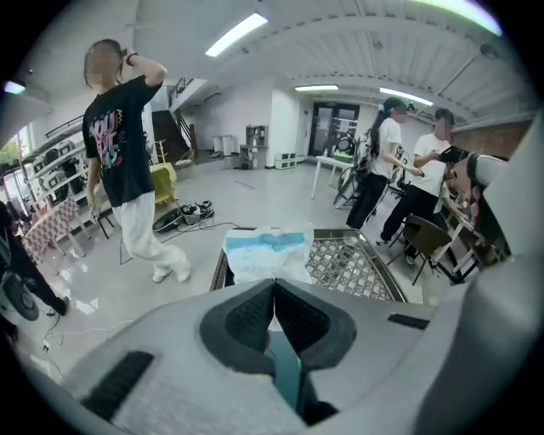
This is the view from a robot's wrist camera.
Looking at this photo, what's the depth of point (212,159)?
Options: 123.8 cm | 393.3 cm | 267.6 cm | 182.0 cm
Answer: 393.3 cm
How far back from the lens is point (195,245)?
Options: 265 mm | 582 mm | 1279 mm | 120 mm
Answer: 1279 mm
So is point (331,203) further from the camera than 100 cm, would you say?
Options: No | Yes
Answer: Yes
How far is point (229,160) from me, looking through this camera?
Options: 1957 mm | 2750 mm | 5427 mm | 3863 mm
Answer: 3863 mm
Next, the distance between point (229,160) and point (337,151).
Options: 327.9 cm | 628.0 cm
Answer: 327.9 cm
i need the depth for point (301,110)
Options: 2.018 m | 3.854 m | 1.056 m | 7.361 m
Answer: 3.854 m
